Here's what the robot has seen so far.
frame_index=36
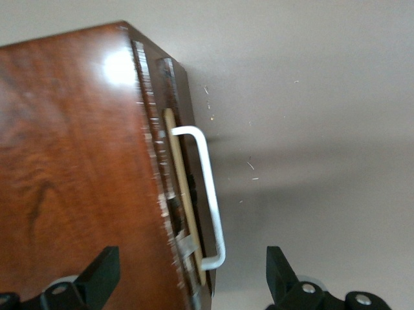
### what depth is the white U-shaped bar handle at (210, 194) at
26.8 centimeters

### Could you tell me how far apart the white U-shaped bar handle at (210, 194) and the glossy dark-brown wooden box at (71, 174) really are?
13.4 centimeters

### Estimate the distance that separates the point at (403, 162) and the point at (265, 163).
22.2 centimeters

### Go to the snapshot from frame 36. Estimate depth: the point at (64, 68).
19.7 centimeters

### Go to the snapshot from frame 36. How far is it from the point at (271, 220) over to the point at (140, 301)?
26.6 centimeters

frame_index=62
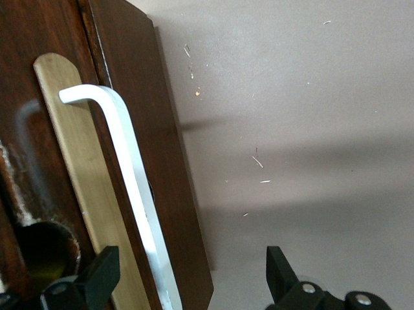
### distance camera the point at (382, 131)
23.9 centimeters

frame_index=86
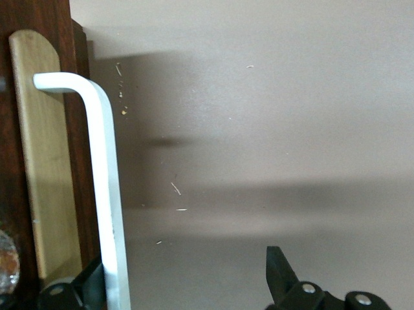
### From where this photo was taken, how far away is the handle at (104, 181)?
12.1 centimeters

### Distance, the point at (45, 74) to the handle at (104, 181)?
6.5 centimeters

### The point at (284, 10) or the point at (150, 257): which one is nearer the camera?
The point at (284, 10)

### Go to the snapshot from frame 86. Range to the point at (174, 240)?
28.0 centimeters

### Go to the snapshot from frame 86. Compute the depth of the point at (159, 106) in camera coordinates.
26.6 centimeters

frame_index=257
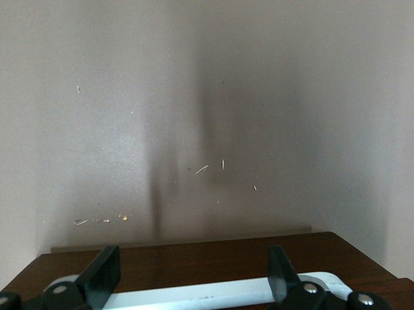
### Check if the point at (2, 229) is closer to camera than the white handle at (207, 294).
Nope

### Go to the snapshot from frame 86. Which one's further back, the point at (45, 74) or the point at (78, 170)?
The point at (78, 170)

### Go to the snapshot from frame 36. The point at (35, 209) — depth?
22.6 centimeters

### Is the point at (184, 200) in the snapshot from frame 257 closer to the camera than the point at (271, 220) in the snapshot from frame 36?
Yep

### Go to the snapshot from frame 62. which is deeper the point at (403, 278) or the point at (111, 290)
The point at (403, 278)

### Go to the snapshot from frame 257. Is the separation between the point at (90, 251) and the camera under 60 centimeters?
Yep

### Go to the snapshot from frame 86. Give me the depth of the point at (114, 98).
27.0 centimeters

